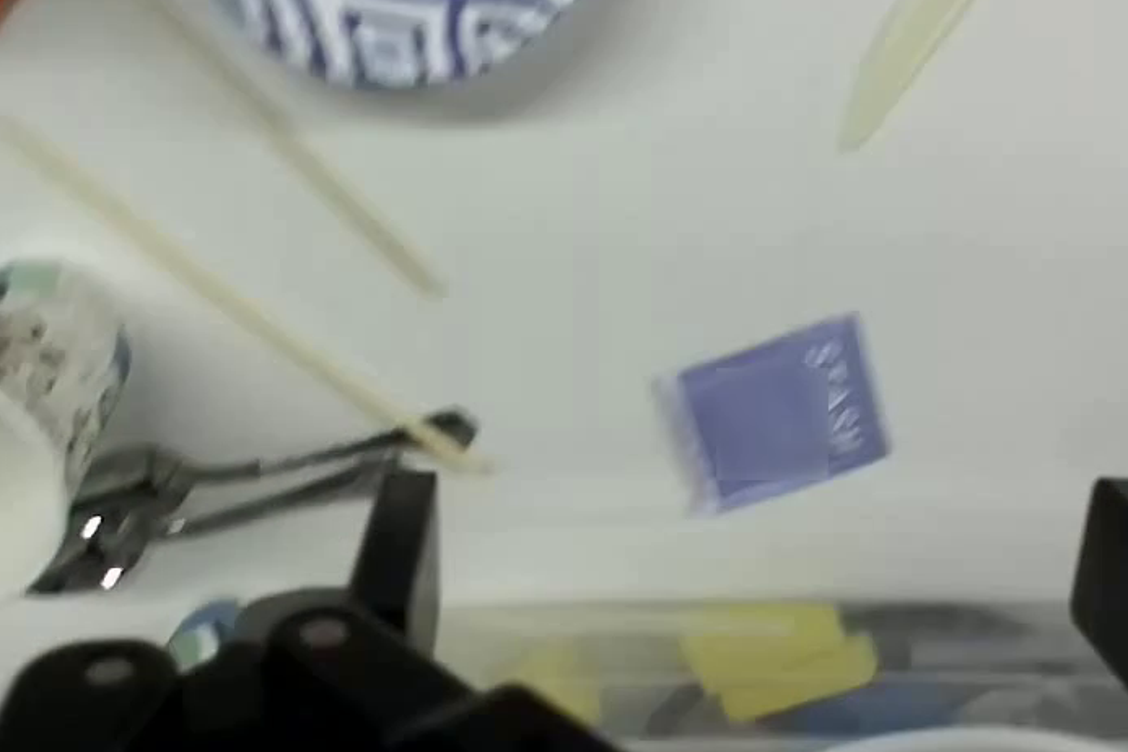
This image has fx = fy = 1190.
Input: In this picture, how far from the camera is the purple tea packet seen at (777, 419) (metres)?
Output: 0.464 m
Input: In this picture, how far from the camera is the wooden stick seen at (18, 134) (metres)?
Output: 0.421 m
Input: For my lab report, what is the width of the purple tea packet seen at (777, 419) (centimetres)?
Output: 7.6 cm
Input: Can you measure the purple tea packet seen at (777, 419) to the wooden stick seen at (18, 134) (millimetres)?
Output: 298 mm
